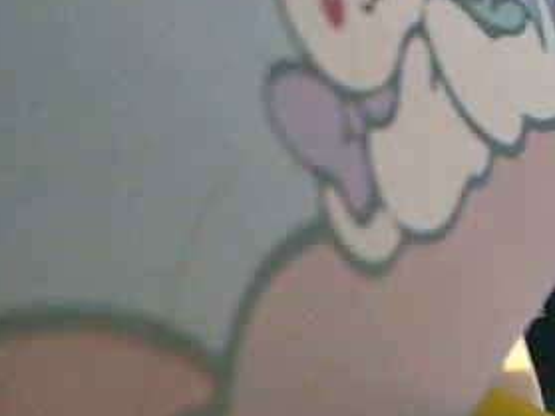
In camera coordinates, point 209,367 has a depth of 2 in.
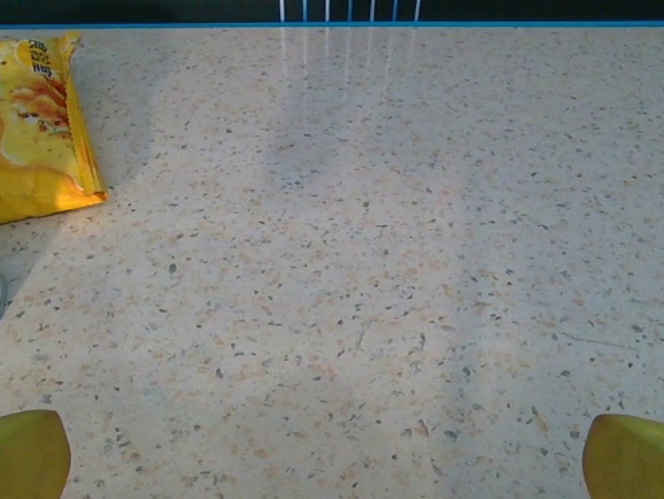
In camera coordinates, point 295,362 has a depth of 8 in.
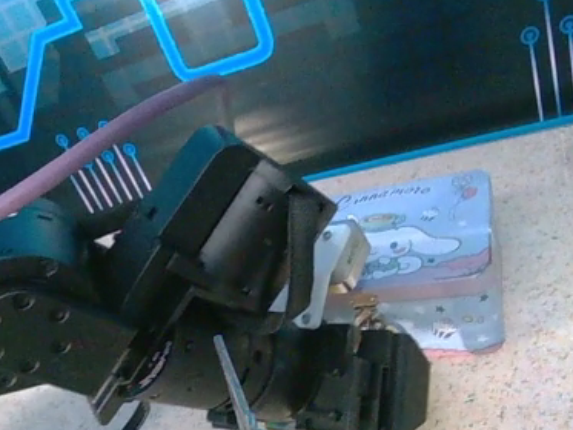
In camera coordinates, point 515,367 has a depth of 16 in.
